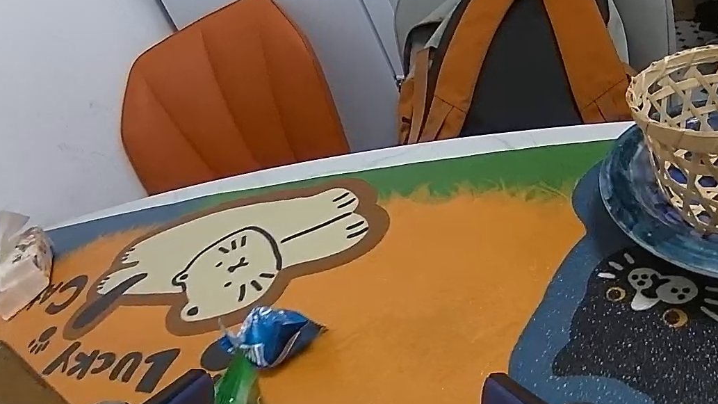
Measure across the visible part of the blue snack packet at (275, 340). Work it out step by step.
True size ≈ 3.4 cm
Edges: (250, 311), (289, 357)
Apparent size = √((289 − 250)² + (357 − 311)²) = 60 px
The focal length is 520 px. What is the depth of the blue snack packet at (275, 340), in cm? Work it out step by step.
Depth = focal length × true size / apparent size = 520 × 3.4 / 60 = 29.5 cm
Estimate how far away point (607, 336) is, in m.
0.218
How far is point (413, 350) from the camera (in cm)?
26.6
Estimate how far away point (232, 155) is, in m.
1.112
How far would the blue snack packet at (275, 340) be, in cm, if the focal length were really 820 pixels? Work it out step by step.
Depth = focal length × true size / apparent size = 820 × 3.4 / 60 = 46.5 cm
